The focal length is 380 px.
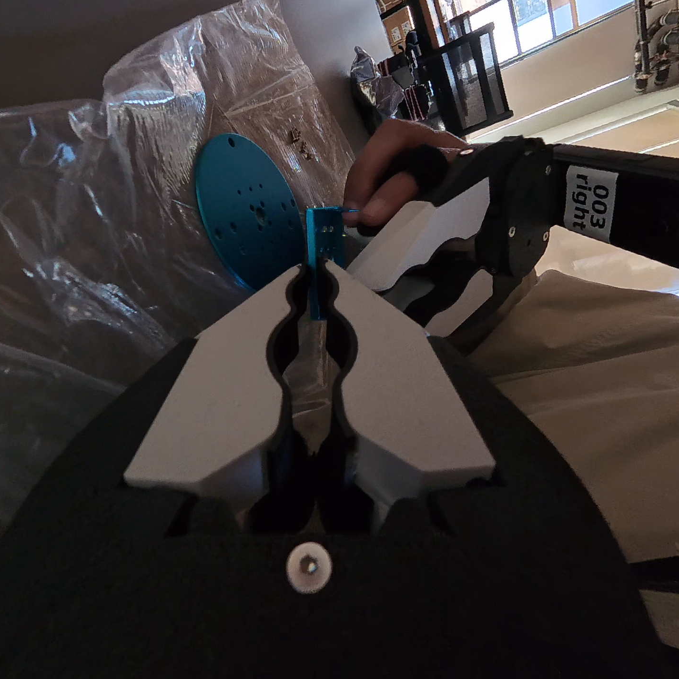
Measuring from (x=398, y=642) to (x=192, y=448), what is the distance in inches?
1.67

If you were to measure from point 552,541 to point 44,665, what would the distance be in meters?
0.066

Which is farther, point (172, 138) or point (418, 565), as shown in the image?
point (172, 138)

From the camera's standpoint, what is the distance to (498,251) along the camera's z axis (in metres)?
0.213

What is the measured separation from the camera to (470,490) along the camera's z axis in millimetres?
68

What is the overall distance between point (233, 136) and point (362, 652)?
7.28 inches

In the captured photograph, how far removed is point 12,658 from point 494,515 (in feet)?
0.209

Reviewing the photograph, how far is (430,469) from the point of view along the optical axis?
69 mm

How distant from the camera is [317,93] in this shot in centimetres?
26.8

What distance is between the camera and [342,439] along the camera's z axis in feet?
0.253

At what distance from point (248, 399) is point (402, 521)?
37 mm

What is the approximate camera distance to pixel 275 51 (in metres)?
0.219

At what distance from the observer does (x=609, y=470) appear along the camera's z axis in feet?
1.007

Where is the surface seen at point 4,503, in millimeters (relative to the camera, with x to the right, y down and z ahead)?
(-70, 33, 80)

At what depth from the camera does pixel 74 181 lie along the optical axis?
9.3 centimetres

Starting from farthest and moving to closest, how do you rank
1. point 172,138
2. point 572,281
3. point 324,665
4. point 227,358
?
point 572,281 > point 172,138 > point 227,358 > point 324,665

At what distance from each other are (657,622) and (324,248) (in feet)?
0.845

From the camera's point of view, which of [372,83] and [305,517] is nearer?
[305,517]

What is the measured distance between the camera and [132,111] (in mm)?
109

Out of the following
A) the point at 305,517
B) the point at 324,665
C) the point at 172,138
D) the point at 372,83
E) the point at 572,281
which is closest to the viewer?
the point at 324,665

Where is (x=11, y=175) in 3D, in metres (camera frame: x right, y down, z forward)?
(-0.068, -0.035, 0.072)

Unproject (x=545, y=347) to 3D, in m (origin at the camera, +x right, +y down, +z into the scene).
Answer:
(0.202, 0.003, 0.397)

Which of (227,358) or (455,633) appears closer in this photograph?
(455,633)
